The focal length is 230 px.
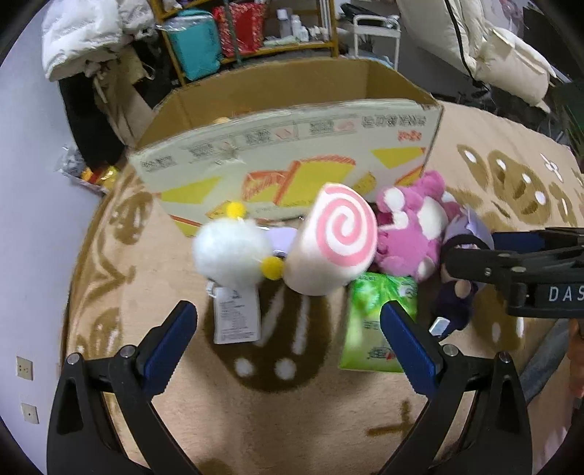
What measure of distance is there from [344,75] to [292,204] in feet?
0.600

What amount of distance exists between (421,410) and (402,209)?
0.562 ft

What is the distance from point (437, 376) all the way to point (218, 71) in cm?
108.0

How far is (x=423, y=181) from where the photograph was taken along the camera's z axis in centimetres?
17.7

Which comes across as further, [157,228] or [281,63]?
[157,228]

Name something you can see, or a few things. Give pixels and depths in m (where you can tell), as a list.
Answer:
- white cart (376,33)
- open cardboard box (292,145): 0.146 m
- pink bear plush (412,227): 0.153 m
- purple-haired doll (477,228): 0.121 m
- white fluffy ball plush (229,251): 0.155 m
- purple wall (29,182)

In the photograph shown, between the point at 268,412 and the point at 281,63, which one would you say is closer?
the point at 268,412

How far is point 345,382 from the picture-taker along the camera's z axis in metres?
0.147

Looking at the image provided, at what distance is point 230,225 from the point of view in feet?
0.545

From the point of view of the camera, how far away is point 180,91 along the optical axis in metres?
0.202

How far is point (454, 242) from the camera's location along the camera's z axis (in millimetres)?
133

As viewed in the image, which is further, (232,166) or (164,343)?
(232,166)

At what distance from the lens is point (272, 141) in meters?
0.140

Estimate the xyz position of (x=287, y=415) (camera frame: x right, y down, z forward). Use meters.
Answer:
(-0.001, 0.139, 0.137)

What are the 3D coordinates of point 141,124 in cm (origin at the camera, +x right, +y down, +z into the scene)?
(-65.6, -50.6, 74.9)

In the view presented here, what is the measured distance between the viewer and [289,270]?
15.4cm

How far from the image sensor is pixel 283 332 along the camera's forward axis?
17.3 centimetres

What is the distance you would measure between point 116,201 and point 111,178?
701mm
